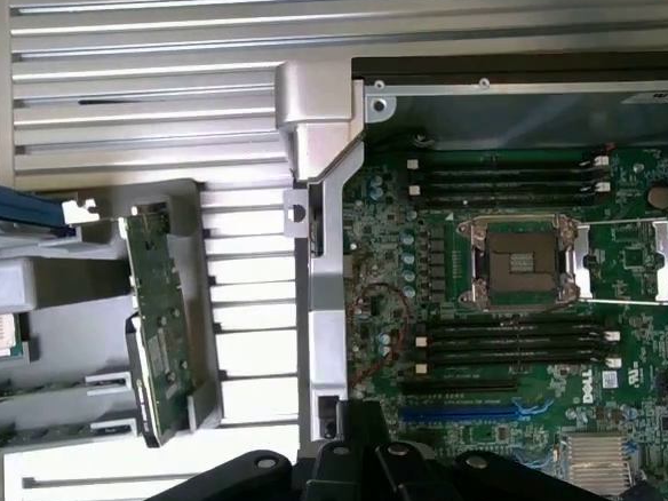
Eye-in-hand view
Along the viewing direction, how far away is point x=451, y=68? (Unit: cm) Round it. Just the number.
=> 21
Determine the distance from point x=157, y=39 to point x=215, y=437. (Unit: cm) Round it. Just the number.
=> 34
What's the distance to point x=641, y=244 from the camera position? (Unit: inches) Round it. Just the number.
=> 14
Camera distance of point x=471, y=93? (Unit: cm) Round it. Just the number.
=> 21
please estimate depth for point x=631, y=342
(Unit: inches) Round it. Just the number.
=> 14
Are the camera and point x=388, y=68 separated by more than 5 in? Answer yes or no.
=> Yes
